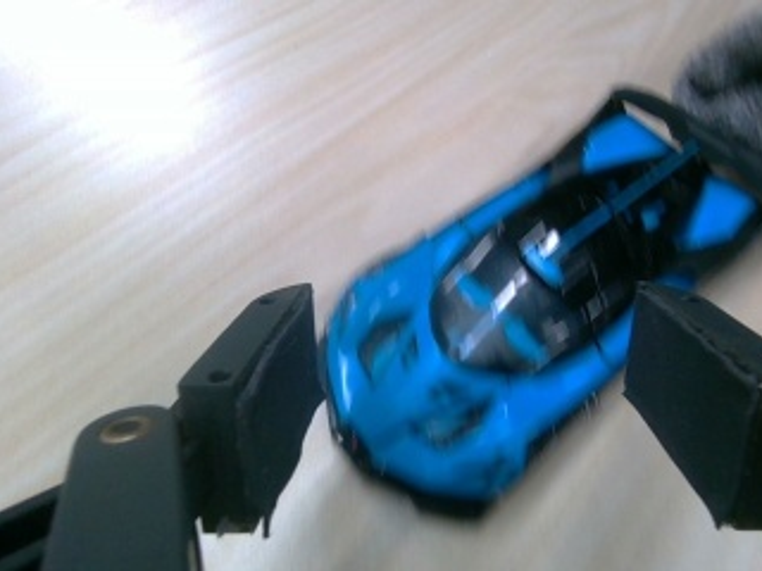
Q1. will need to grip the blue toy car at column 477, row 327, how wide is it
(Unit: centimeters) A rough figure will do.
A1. My estimate is 6 cm.

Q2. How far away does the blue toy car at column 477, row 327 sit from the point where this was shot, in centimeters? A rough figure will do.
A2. 13 cm or so.

